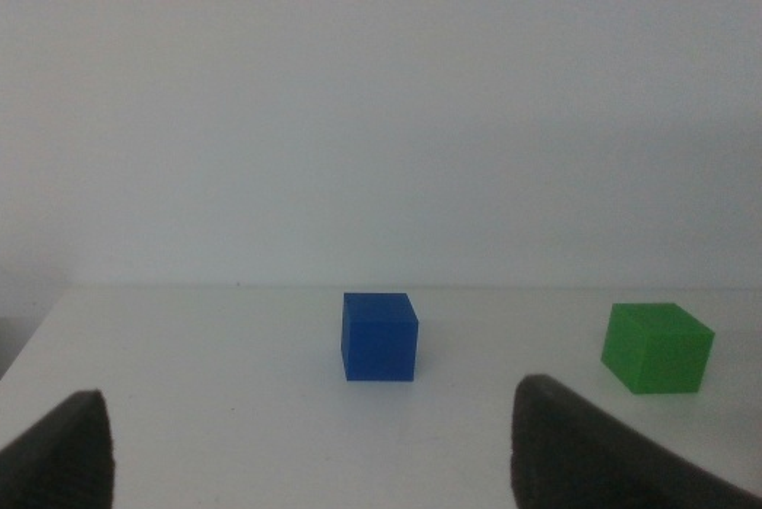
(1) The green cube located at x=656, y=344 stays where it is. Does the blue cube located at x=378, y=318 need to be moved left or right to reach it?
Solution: right
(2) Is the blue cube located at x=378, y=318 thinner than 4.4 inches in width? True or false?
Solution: true
